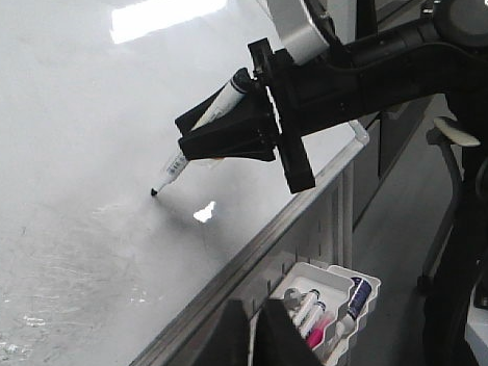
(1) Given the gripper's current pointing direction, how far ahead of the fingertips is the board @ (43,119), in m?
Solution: 0.310 meters
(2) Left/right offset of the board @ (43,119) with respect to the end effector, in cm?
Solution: 16.1 centimeters to the left
